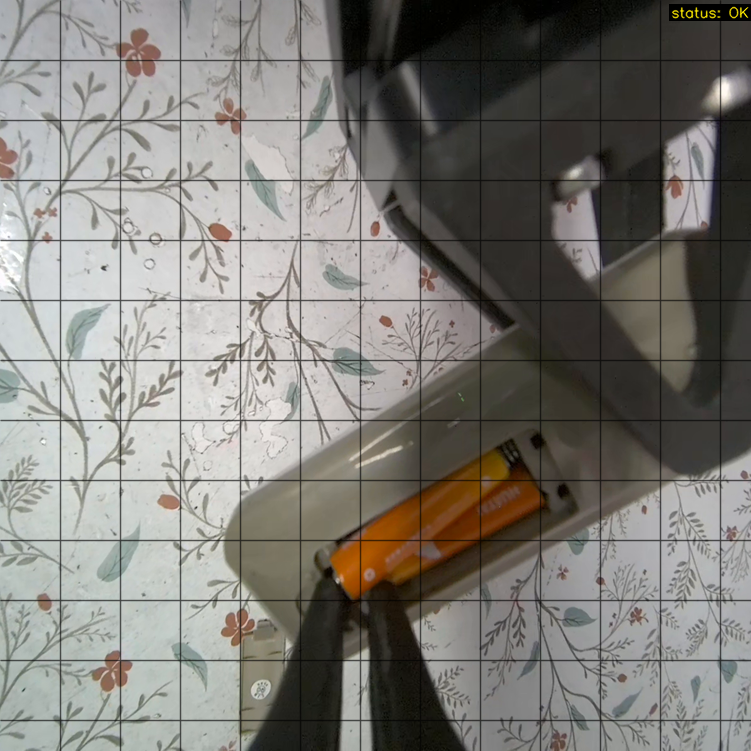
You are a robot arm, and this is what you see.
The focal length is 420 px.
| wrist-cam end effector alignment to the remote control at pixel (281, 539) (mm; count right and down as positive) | -16, -13 |
